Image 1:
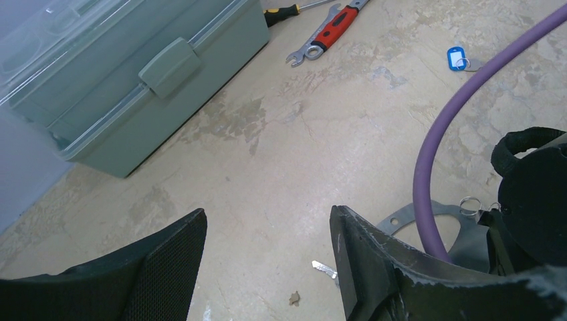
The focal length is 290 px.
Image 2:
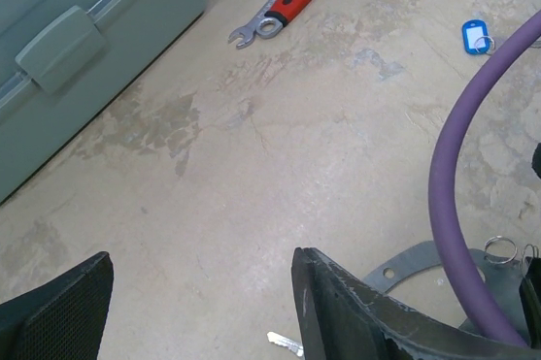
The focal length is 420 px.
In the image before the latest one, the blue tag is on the right.
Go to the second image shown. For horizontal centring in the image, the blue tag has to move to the left.
